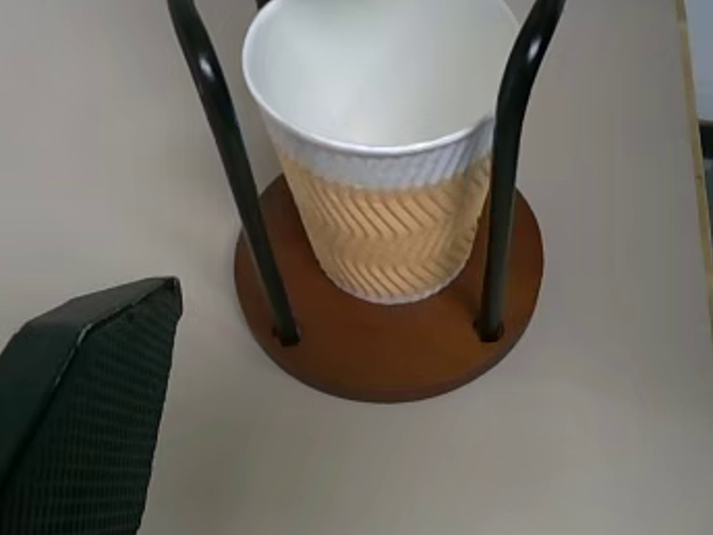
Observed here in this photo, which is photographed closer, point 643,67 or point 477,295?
point 477,295

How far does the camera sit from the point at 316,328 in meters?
0.26

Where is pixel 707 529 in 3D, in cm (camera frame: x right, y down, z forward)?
(9.9, 7.4, 22.9)

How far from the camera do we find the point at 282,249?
28.2 centimetres

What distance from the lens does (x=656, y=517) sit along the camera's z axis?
23.2cm

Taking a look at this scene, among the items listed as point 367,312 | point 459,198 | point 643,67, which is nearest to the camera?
point 459,198

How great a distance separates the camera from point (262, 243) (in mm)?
221

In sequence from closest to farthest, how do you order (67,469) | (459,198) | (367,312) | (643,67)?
(67,469)
(459,198)
(367,312)
(643,67)

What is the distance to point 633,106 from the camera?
317mm

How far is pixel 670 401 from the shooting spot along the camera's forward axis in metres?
0.25

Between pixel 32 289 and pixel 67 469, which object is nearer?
pixel 67 469

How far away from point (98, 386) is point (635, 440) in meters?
0.20

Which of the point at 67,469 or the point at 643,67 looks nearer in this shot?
the point at 67,469

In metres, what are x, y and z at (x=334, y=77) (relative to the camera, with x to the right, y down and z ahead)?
(-0.006, -0.051, 0.217)

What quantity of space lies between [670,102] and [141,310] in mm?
278

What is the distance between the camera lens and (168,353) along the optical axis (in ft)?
0.33

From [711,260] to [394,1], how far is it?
14.5 centimetres

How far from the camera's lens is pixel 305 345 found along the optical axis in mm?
261

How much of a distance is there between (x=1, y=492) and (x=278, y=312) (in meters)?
0.18

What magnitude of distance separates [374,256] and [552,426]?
3.00 inches

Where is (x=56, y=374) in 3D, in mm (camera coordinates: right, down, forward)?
(-26, 9, 70)

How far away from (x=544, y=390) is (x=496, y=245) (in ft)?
0.20

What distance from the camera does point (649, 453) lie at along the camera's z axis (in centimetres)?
24.2
